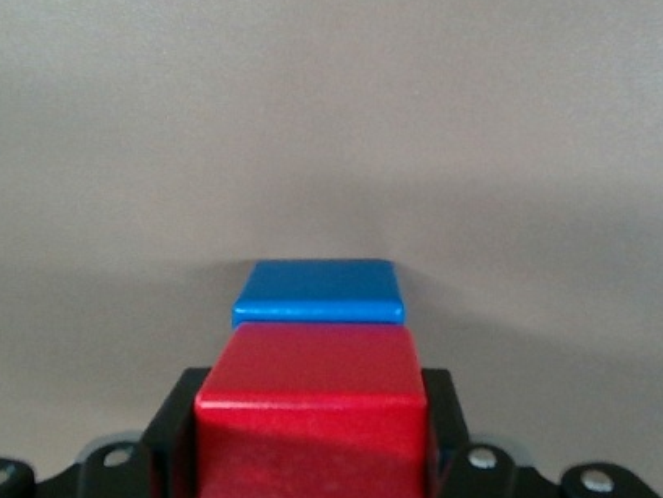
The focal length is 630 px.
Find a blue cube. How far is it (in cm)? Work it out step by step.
Position in the image: (320, 291)
Endpoints: (239, 294), (400, 290)
Span in pixels = √((400 − 239)² + (294 − 290)²) = 161 px
True span ≈ 4.7 cm
Depth = focal length × true span / span in pixels = 630 × 4.7 / 161 = 18.4 cm
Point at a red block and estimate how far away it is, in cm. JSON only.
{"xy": [310, 459], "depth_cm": 13.3}
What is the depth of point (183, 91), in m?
0.211
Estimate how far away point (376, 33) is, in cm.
21.0
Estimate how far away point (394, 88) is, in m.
0.213
